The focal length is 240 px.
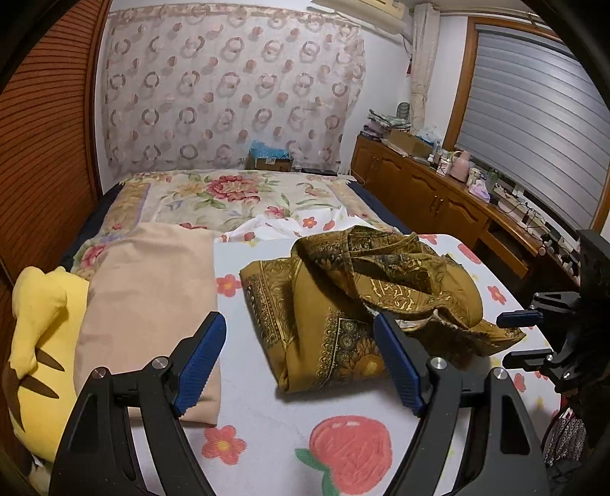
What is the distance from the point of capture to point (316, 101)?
170.6 cm

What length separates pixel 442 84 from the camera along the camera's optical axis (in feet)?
4.49

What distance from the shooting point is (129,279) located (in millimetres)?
196

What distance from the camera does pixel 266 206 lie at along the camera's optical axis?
3.269 feet

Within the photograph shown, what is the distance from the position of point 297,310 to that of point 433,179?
1.58 metres

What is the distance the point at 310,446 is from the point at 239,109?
2013mm

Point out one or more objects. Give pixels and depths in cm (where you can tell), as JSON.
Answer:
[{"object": "closed grey blind", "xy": [534, 111]}, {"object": "sheer curtain", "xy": [232, 88], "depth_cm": 144.3}, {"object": "wooden cabinet", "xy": [431, 190], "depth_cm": 138.8}, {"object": "strawberry-print sheet", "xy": [343, 450], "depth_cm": 13.8}, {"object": "bed", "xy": [244, 198], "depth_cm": 101.2}, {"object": "air conditioner", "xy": [381, 9]}]

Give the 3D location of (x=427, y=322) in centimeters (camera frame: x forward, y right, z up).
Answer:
(15.6, 9.7, -5.0)

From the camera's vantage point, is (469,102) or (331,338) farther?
(469,102)

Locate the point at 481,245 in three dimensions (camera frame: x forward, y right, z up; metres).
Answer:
(1.129, 1.111, 0.065)

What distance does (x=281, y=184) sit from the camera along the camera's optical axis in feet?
3.98

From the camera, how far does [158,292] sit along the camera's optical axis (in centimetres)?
19.5

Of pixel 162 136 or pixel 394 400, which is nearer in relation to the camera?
pixel 394 400

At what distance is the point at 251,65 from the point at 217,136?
65.8cm

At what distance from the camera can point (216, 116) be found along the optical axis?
1544 millimetres

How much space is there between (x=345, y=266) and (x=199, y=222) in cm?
75.0

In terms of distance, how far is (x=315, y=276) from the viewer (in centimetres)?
21.1

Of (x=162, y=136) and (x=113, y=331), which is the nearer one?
(x=113, y=331)
